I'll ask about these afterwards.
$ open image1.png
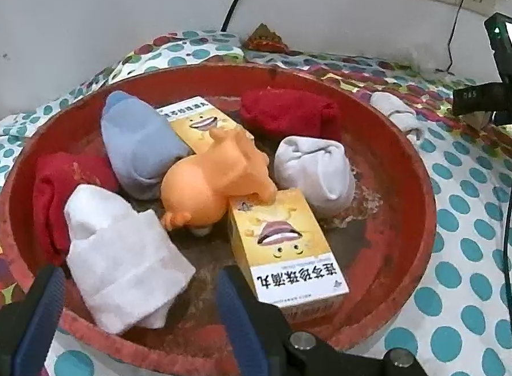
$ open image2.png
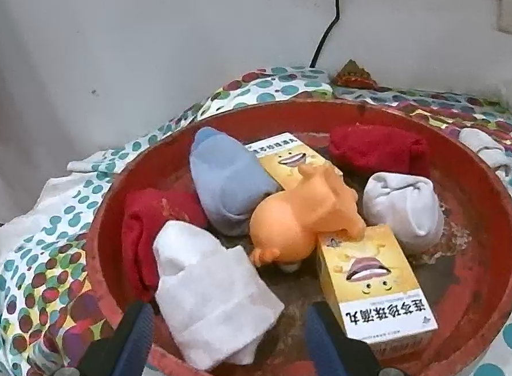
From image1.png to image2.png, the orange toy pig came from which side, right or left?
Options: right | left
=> left
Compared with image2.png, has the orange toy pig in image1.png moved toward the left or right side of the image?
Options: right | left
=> left
